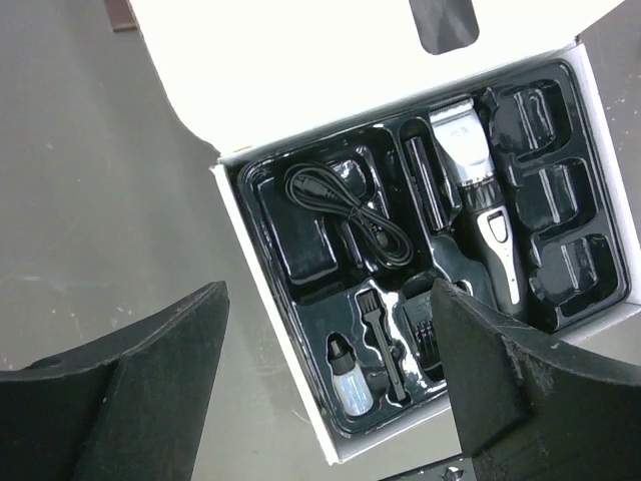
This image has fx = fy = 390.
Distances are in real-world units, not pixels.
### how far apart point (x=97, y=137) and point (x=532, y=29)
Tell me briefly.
roughly 12.1 inches

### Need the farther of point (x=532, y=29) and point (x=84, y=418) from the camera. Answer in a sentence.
The farther one is point (x=532, y=29).

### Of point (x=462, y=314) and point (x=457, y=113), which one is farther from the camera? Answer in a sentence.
Point (x=457, y=113) is farther.

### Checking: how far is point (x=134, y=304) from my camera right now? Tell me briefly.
11.0 inches from the camera.

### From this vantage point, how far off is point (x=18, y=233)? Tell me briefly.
Around 10.3 inches.

